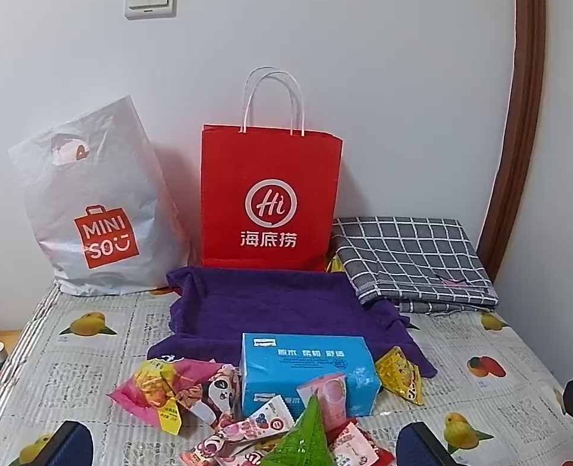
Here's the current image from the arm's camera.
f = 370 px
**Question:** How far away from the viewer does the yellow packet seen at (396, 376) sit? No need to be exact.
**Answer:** 42 cm.

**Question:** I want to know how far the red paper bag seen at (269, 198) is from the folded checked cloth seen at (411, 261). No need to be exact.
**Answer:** 32 cm.

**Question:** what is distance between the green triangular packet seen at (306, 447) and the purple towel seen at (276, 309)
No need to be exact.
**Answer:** 31 cm.

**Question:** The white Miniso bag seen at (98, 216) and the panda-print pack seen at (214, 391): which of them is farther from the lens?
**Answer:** The white Miniso bag.

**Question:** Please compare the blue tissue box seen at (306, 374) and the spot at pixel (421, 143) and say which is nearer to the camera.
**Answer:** The blue tissue box seen at (306, 374).

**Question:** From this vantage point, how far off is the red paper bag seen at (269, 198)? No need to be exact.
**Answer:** 60 cm.

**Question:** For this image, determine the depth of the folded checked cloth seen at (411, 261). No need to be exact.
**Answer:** 71 cm.

